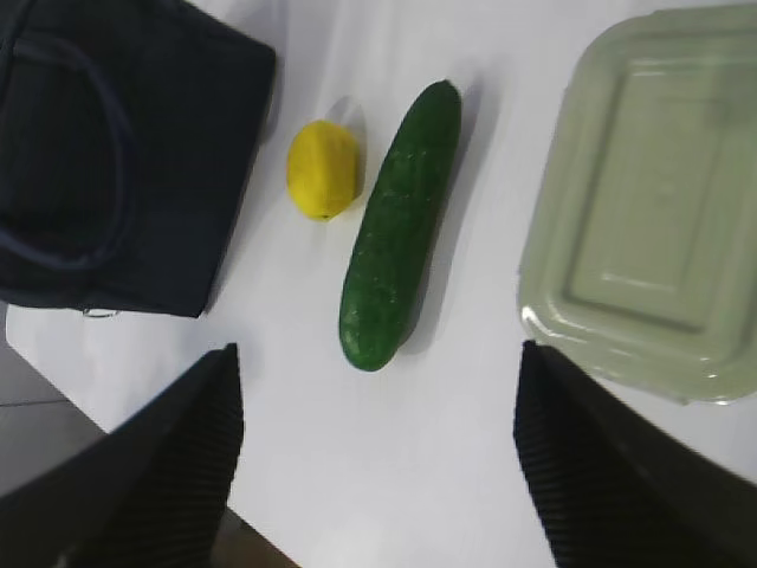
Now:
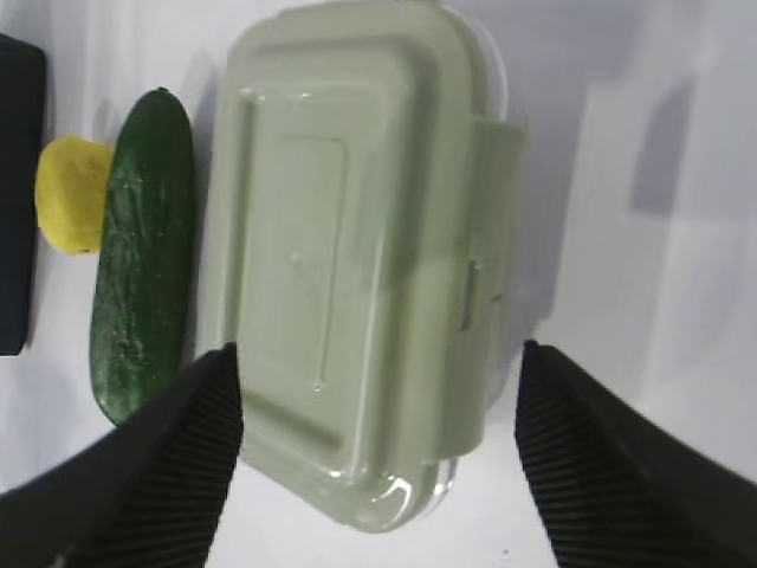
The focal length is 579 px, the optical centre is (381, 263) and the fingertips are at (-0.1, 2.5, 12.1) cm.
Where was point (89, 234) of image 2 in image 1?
[334, 202]
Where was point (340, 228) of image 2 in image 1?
[718, 168]
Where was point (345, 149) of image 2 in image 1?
[727, 108]
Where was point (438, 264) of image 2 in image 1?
out of view
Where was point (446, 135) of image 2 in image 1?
out of view
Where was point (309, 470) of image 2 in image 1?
[654, 354]
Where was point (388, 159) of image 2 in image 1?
out of view
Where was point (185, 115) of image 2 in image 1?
[461, 105]
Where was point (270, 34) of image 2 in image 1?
[655, 27]
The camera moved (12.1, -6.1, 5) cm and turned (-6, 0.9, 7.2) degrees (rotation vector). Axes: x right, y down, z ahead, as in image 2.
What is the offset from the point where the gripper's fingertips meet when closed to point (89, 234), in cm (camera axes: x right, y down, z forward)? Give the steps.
In image 1: (334, 202)
Lens distortion: small
With the camera's turn undone = (334, 202) rotated by (6, -0.9, -7.2) degrees = (313, 147)
Parallax in x = 313 − 89 = 224 px
Pixels from centre = 313 − 381 = -68 px
Depth = (focal length × move right − pixels from centre × move ahead) / parallax = (579 × 12.1 − (-68) × 5) / 224 = (7005.9 − (-340)) / 224 = 7345.9 / 224 = 32.8 cm
Right of the camera = (x − centre x) × depth / focal length = (89 − 381) × 32.8 / 579 = -16.5 cm
Down from the camera = (y − centre y) × depth / focal length = (234 − 263) × 32.8 / 579 = -1.6 cm
From the fingertips = (right, down, depth) − fingertips = (-16.5, -1.6, 32.8) − (-0.1, 2.5, 12.1) = (-16.4, -4.1, 20.7) cm
Would the fingertips close on that exact spot? no
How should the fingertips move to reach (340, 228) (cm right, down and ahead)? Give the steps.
In image 1: (718, 168)
Lens distortion: small
With the camera's turn undone = (718, 168) rotated by (6, -0.9, -7.2) degrees = (696, 64)
Parallax in x = 696 − 340 = 356 px
Pixels from centre = 696 − 381 = 315 px
Depth = (focal length × move right − pixels from centre × move ahead) / parallax = (579 × 12.1 − 315 × 5) / 356 = (7005.9 − 1575) / 356 = 5430.9 / 356 = 15.3 cm
Right of the camera = (x − centre x) × depth / focal length = (340 − 381) × 15.3 / 579 = -1.1 cm
Down from the camera = (y − centre y) × depth / focal length = (228 − 263) × 15.3 / 579 = -0.9 cm
From the fingertips = (right, down, depth) − fingertips = (-1.1, -0.9, 15.3) − (-0.1, 2.5, 12.1) = (-1.0, -3.4, 3.2) cm
Would the fingertips close on that exact spot? no
